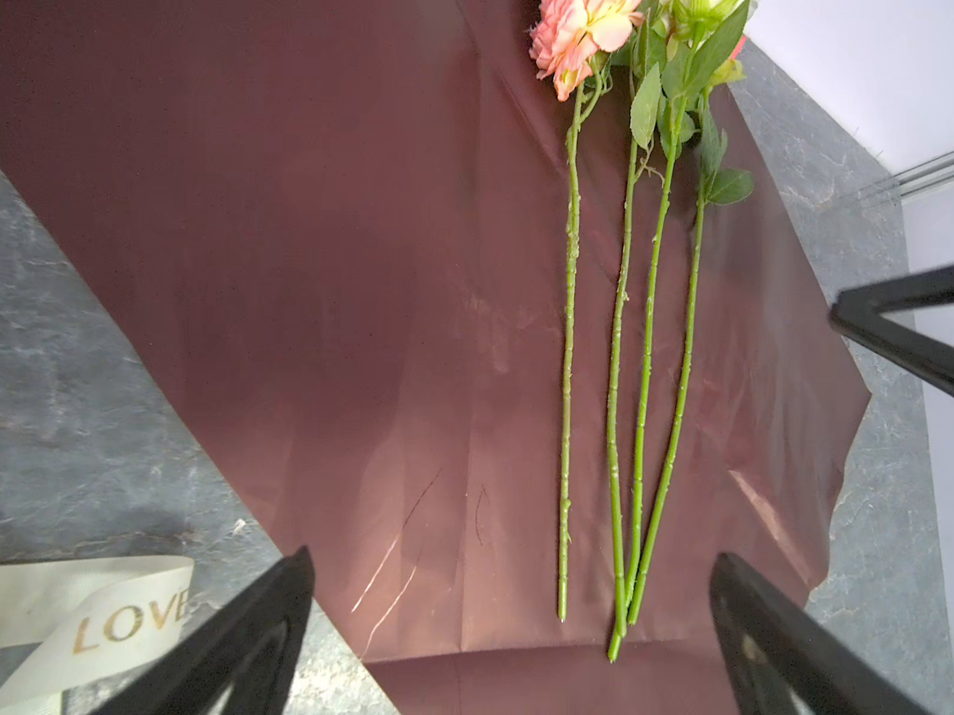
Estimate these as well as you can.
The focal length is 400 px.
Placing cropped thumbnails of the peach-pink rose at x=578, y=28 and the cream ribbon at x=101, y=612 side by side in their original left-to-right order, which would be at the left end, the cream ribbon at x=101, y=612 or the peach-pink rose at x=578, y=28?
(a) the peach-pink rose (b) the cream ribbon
(b) the cream ribbon
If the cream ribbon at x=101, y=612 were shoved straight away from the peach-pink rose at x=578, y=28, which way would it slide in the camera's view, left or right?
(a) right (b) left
(b) left
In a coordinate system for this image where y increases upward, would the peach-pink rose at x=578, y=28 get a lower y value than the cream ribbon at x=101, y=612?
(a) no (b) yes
(a) no
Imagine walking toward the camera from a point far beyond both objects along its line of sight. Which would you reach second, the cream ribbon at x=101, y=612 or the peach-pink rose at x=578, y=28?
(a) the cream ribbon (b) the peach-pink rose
(a) the cream ribbon
